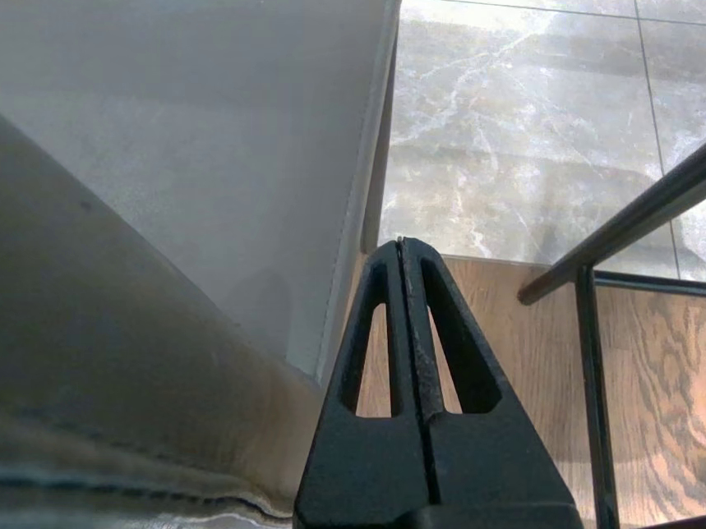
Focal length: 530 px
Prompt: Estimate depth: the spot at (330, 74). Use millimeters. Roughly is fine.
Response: 278

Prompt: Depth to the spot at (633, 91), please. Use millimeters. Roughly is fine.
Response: 1046

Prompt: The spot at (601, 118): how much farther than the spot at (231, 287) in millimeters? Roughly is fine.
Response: 789

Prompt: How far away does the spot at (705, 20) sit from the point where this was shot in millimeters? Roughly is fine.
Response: 1133

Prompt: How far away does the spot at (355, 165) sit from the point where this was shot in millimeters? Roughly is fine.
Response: 255

